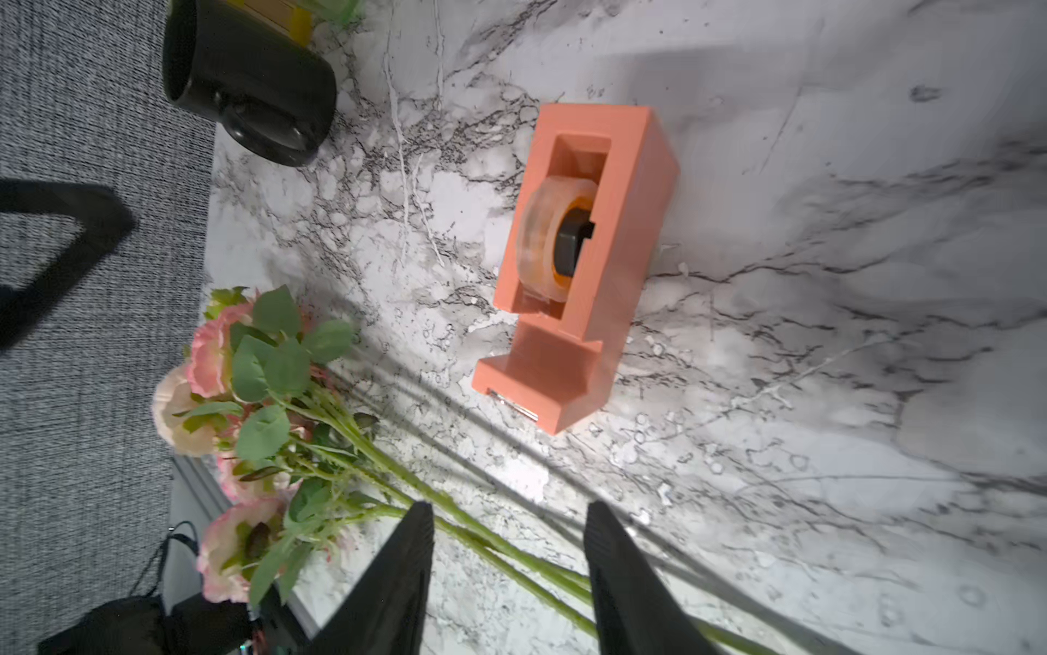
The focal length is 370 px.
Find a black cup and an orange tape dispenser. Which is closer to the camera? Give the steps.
Black cup: at (241, 76), depth ≈ 27.5 cm
Orange tape dispenser: at (572, 214), depth ≈ 13.8 cm
Compare the depths: 13.8 < 27.5
Answer: orange tape dispenser
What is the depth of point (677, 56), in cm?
17.4
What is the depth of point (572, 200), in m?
0.136
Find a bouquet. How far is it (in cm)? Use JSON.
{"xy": [270, 353], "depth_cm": 25.6}
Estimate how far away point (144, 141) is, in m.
0.480
